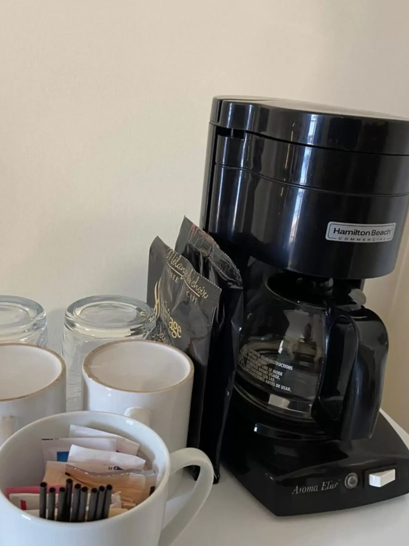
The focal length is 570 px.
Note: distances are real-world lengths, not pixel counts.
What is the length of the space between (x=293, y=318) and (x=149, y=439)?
257 millimetres

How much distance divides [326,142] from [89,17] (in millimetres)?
328

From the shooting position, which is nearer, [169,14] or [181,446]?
[181,446]

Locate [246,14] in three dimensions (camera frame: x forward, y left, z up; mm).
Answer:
(720, -52, 319)

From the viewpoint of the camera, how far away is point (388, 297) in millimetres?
995

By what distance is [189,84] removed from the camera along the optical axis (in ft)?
2.37

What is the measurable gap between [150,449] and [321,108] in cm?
36

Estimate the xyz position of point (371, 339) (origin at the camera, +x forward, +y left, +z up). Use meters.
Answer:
(0.53, -0.16, -0.06)

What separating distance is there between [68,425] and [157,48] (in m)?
0.46

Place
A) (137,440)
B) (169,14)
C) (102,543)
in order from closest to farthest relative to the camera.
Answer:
(102,543), (137,440), (169,14)

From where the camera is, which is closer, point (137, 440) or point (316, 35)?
point (137, 440)

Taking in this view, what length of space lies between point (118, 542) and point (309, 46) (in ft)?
2.13

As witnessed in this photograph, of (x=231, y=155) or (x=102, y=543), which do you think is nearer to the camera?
(x=102, y=543)

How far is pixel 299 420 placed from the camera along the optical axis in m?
0.62

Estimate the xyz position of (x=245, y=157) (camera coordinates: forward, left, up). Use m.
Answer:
(0.58, -0.04, 0.12)

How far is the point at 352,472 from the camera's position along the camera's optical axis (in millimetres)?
570

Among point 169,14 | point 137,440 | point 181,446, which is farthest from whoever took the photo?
point 169,14

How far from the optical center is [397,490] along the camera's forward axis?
0.59 metres

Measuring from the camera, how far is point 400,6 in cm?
79

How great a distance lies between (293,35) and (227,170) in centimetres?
27

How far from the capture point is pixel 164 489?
0.40 meters

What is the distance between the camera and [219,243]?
64cm

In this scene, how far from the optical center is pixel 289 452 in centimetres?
58
